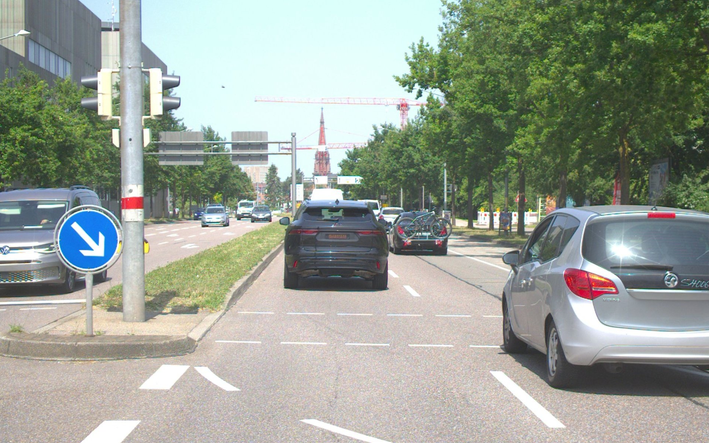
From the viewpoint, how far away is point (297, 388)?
10.5m

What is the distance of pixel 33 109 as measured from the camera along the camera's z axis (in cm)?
6597

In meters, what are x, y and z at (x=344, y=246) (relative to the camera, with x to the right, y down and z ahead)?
(-0.17, 0.44, 22.03)

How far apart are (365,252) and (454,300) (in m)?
2.27

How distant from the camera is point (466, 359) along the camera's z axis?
12.9 m

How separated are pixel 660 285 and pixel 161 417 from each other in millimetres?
3946

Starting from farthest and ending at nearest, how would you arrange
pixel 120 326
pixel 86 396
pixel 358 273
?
pixel 358 273 → pixel 120 326 → pixel 86 396

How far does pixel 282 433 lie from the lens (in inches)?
334

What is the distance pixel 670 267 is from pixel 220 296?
9504 mm

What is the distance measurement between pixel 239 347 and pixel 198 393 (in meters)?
3.30

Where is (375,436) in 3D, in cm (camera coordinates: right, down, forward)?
(14, 142, 847)

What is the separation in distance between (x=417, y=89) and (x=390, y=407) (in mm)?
50854

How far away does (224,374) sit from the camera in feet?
37.0

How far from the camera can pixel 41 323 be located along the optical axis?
15393 mm

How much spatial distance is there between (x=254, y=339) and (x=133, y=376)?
3366 mm

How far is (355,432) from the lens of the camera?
857 centimetres

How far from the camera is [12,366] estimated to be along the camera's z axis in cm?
1156

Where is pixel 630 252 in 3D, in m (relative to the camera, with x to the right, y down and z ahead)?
(2.17, 0.24, 10.02)

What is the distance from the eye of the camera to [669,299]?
9.87 meters

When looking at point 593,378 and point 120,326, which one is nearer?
point 593,378

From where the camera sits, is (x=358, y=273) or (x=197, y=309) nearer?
(x=197, y=309)

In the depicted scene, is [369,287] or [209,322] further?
[369,287]

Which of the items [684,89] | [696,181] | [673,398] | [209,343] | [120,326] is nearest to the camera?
[673,398]
